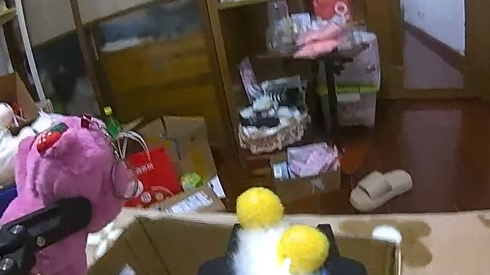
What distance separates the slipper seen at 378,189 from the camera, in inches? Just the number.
40.9
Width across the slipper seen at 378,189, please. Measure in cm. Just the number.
11.5
